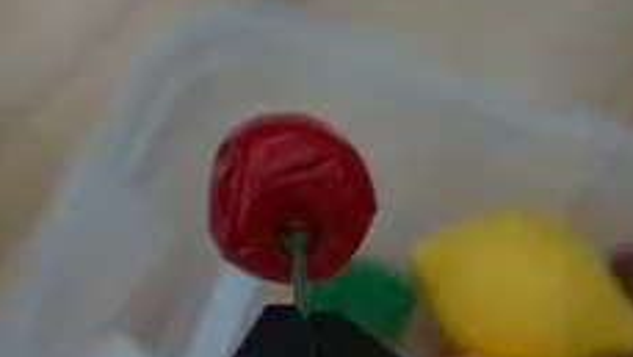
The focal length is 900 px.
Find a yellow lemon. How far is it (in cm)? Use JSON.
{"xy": [523, 289], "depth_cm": 23.2}
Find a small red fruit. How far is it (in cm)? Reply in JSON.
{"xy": [291, 195], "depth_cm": 12.3}
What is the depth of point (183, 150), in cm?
30.5
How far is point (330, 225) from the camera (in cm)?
12.5
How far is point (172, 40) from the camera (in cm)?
31.7
